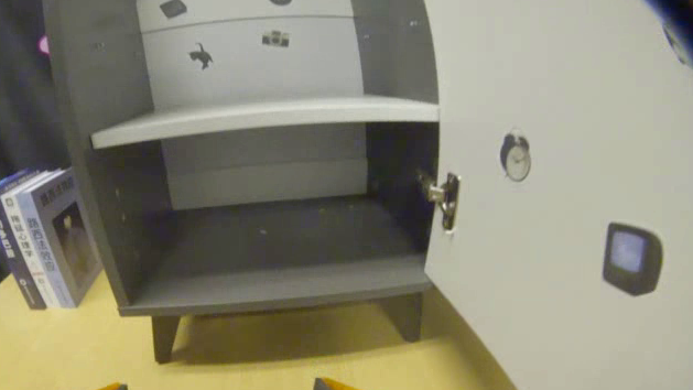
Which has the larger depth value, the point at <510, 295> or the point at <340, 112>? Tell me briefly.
Farther: the point at <340, 112>

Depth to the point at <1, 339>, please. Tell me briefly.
Roughly 319 millimetres.

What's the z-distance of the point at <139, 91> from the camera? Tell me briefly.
About 424 millimetres from the camera.

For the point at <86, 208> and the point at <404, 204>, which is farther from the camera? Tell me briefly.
The point at <404, 204> is further away.

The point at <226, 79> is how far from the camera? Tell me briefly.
The point at <226, 79> sits about 525 millimetres away.

